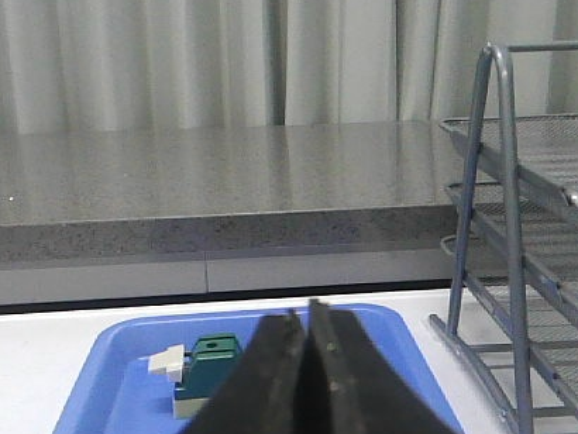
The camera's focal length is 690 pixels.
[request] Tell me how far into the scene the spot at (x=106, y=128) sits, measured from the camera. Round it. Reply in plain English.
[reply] From the lens, the spot at (x=106, y=128) is about 125 cm away.
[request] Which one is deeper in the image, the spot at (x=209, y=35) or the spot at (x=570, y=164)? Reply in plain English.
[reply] Between the spot at (x=570, y=164) and the spot at (x=209, y=35), the greater distance from the camera belongs to the spot at (x=209, y=35).
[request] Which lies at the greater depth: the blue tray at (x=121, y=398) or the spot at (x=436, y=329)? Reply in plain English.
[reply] From the camera's viewpoint, the farther of the blue tray at (x=121, y=398) and the spot at (x=436, y=329) is the spot at (x=436, y=329).
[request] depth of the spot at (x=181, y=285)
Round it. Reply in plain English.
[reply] The estimated depth of the spot at (x=181, y=285) from the camera is 74 cm.
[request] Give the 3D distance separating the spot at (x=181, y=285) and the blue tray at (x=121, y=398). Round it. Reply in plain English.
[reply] Taking depth into account, the spot at (x=181, y=285) and the blue tray at (x=121, y=398) are 20 cm apart.
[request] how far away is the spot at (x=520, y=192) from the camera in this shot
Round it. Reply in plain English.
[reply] The range from the camera to the spot at (x=520, y=192) is 45 cm.
